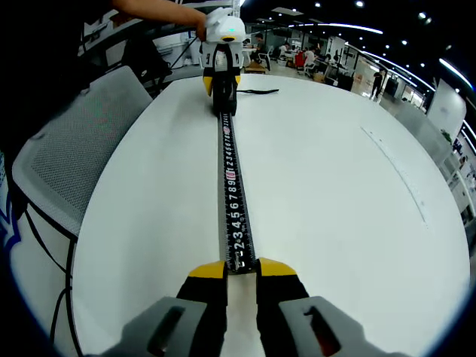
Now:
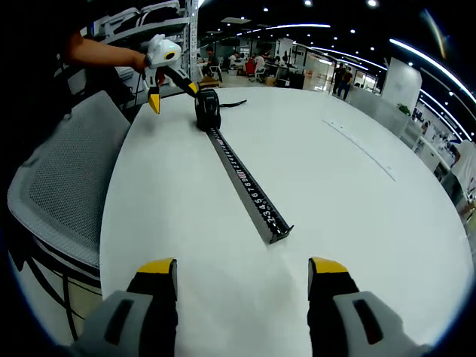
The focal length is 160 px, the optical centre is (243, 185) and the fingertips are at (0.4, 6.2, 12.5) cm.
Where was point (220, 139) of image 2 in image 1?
[228, 127]
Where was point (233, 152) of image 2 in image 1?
[235, 145]
